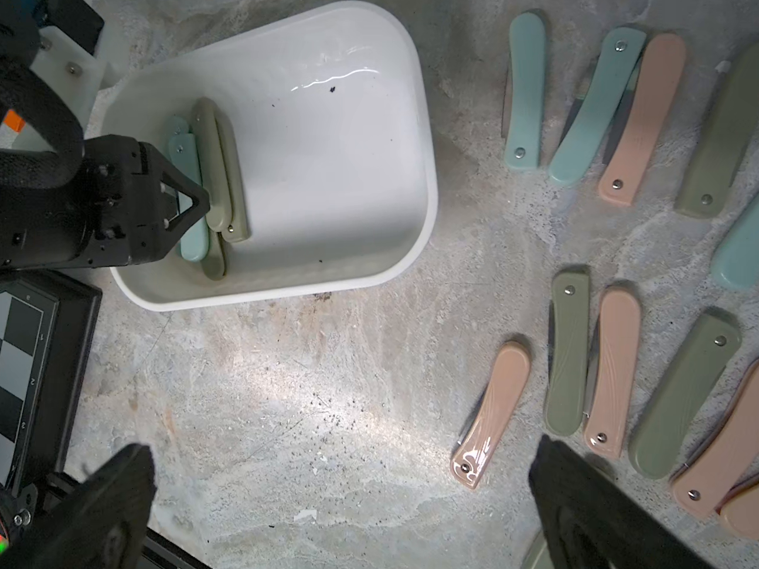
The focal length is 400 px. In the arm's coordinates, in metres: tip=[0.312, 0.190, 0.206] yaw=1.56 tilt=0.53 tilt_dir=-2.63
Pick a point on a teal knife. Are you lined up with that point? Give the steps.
Teal knife: at (738, 251)
Where the gripper would land: (414, 311)
Offset right in the picture ≈ 0.186 m
Offset up in the picture ≈ 0.045 m
Picture right, in the arm's axes = (cos(yaw), sin(yaw)) = (cos(1.56), sin(1.56)) = (0.011, 1.000)
Picture up, in the arm's axes = (-sin(yaw), cos(yaw)) = (-1.000, 0.011)
Move = offset right * picture right + offset up * picture up = 0.186 * (0.011, 1.000) + 0.045 * (-1.000, 0.011) = (-0.043, 0.186) m
Goal = tip + move = (0.312, 0.190) + (-0.043, 0.186) = (0.269, 0.376) m
Length of the move = sqrt((-0.043)^2 + 0.186^2) = 0.191 m
Lined up (within 0.02 m)? 0.191 >= 0.02, so no
